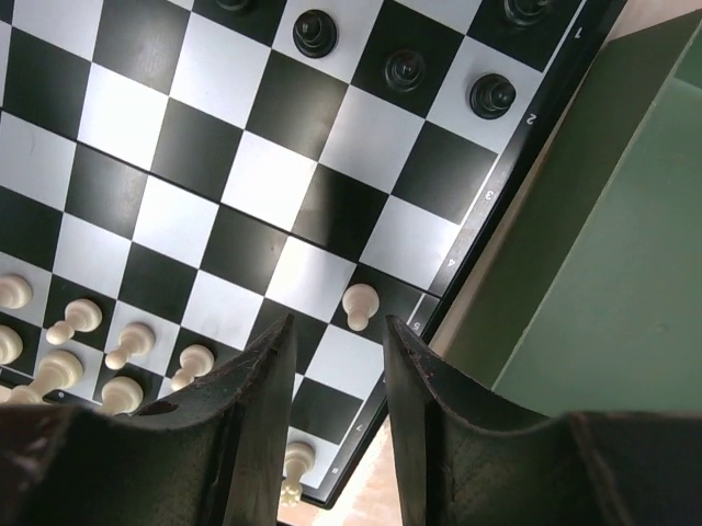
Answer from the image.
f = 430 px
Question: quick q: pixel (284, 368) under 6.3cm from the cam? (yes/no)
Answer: no

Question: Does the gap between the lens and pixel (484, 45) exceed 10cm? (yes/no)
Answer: yes

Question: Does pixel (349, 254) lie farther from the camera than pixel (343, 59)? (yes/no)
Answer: yes

